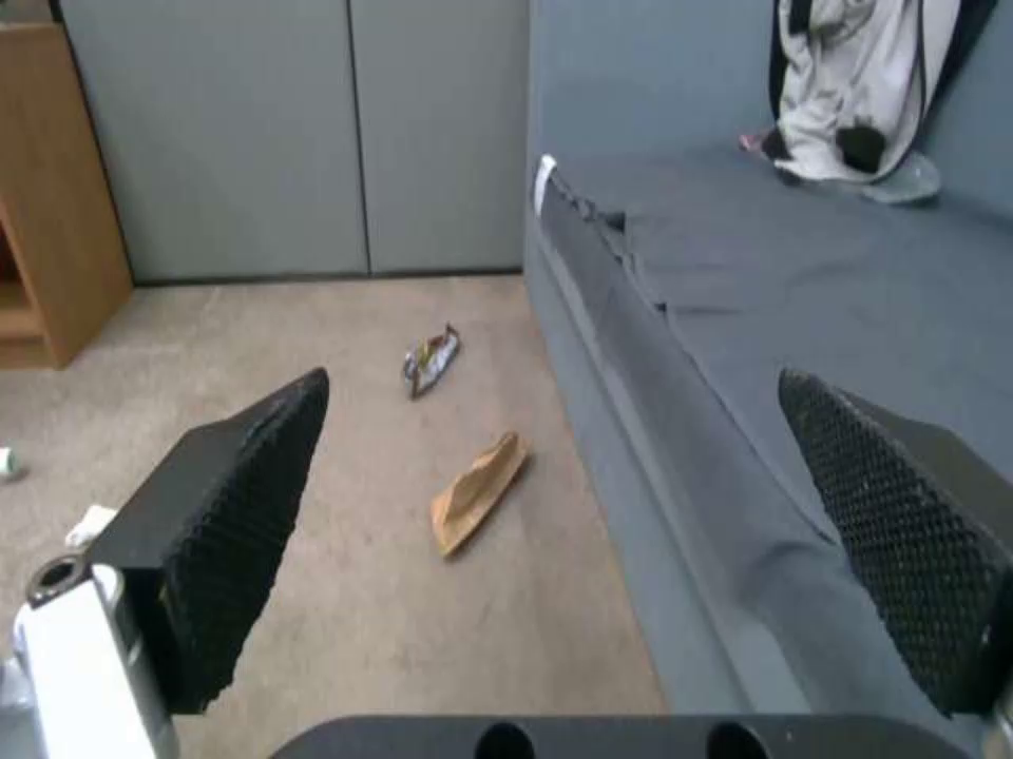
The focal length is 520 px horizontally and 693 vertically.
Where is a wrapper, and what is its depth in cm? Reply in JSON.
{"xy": [429, 361], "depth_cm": 103.5}
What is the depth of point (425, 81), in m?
1.17
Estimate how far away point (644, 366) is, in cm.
52.8
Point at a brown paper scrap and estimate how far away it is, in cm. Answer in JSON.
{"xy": [478, 494], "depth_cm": 74.8}
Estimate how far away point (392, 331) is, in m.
1.15
